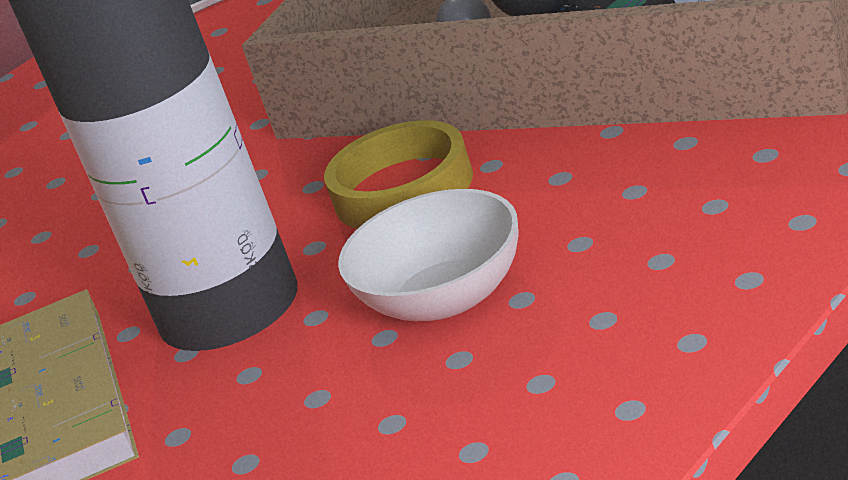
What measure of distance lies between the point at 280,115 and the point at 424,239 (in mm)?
229

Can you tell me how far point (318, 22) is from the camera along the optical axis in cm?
115.6

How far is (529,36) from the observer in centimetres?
99.6

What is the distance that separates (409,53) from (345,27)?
163 millimetres

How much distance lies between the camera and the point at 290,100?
110.2cm

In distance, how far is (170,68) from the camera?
2.757 ft

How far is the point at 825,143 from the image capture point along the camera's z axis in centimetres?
92.1

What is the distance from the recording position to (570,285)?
34.36 inches

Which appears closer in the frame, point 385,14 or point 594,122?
point 594,122

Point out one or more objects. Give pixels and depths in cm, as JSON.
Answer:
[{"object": "bowl", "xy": [431, 254], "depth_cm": 92.4}]

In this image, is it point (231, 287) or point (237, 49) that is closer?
point (231, 287)

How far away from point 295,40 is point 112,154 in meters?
0.247

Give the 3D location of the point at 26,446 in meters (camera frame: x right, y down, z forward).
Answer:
(-0.213, 0.110, 0.853)

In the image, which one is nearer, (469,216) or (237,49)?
(469,216)

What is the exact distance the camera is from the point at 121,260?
3.415ft

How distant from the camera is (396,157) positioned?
1.045 metres

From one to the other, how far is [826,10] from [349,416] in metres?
0.357

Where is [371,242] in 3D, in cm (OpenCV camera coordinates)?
(-3.0, 0.1, 91.6)
